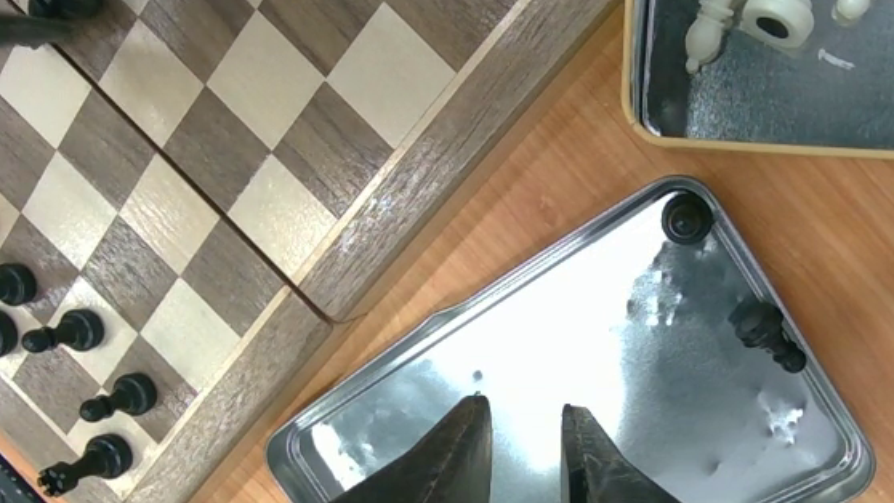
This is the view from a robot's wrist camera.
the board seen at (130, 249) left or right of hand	left
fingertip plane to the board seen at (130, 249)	9.3 cm
